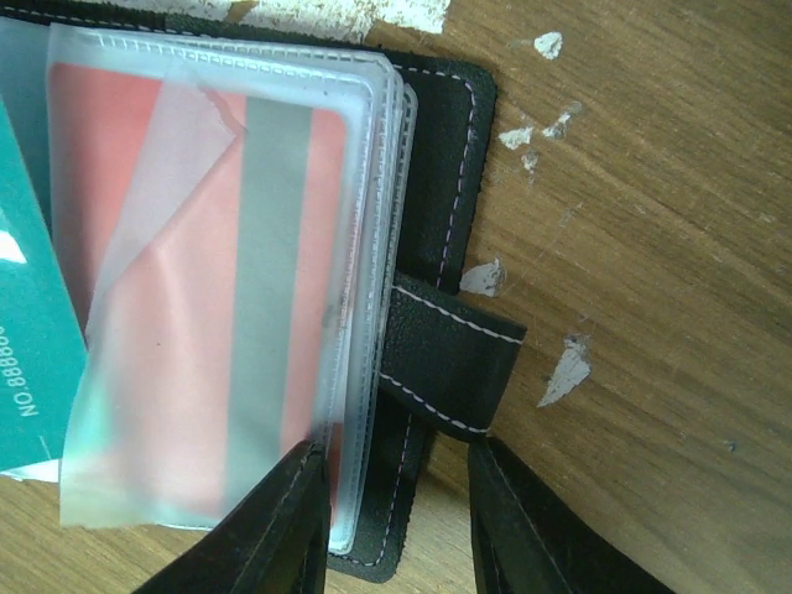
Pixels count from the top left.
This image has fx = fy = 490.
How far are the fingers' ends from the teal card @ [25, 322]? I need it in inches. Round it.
3
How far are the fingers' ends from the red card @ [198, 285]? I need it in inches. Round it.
2
